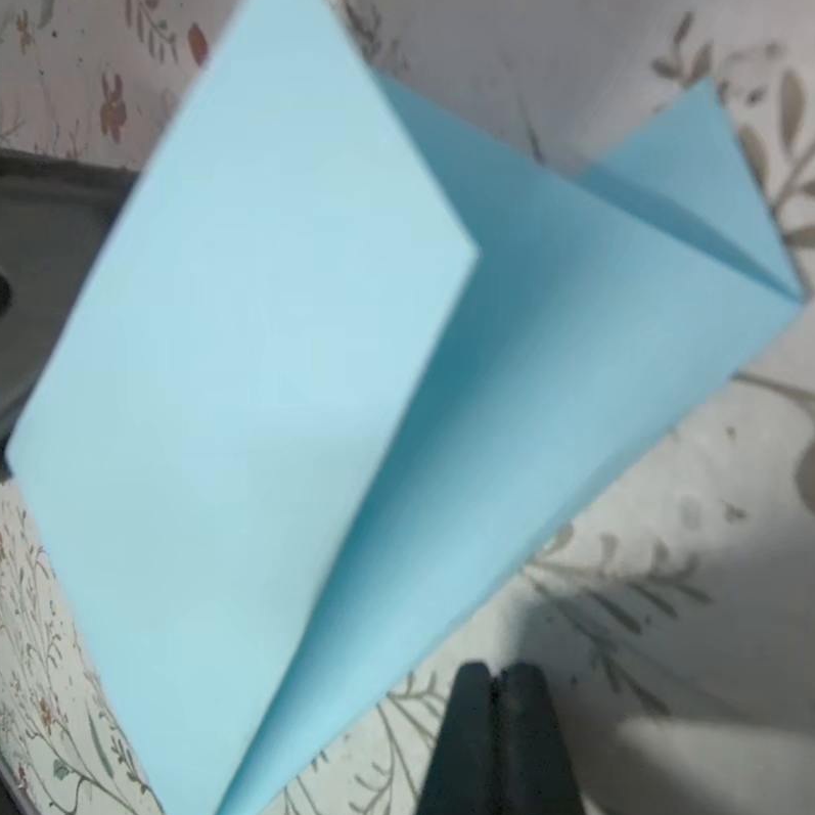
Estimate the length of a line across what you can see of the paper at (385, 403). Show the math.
True size ≈ 6.3 cm
Edges: (156, 153), (527, 557)
Apparent size = sqrt((527 - 156)^2 + (557 - 153)^2) = 549 px
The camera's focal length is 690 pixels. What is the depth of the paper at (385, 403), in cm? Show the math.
Depth = focal length * true size / apparent size = 690 * 6.3 / 549 = 7.9 cm
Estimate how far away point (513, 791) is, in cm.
7.0
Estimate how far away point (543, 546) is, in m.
0.091
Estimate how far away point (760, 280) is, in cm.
6.7
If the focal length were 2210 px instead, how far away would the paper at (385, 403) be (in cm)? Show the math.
Depth = focal length * true size / apparent size = 2210 * 6.3 / 549 = 25.4 cm
